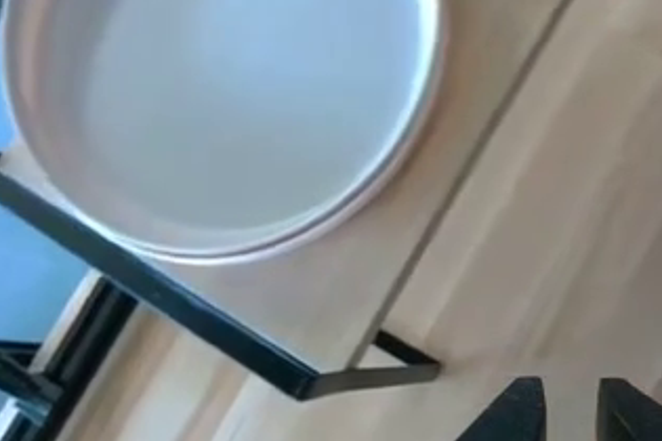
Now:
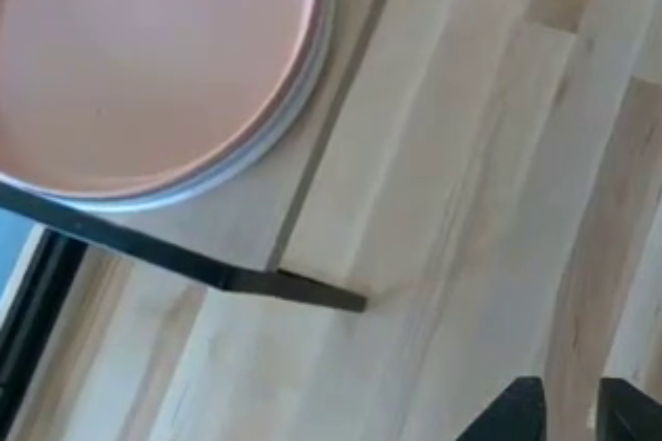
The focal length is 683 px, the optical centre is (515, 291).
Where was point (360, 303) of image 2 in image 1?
[435, 368]
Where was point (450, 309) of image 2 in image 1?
hidden
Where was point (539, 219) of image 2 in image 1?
[642, 314]
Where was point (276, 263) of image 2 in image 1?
[357, 356]
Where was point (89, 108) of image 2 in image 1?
[187, 150]
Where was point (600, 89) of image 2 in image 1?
out of view
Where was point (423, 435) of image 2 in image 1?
out of view
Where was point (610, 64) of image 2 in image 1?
out of view
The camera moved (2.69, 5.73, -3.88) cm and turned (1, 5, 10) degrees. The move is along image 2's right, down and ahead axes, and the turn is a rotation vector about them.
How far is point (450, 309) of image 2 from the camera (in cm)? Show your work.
Match in image 1: hidden, so can't triangulate
Estimated depth ≈ 44.4 cm
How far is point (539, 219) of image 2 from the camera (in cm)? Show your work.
Match in image 1: (642, 314)
Lens distortion: small
Without the rotation = (642, 314) rotated by (-1, -5, -10) degrees = (585, 309)
Parallax in y = 309 - 219 = 90 px
Pixels from centre = 309 - 291 = 18 px
Depth = (focal length · move down - pixels from centre · move ahead) / parallax = (683 · 5.73 - 18 · (-3.88)) / 90 = (3913.59 - (-69.84)) / 90 = 3983.43 / 90 = 44.3 cm
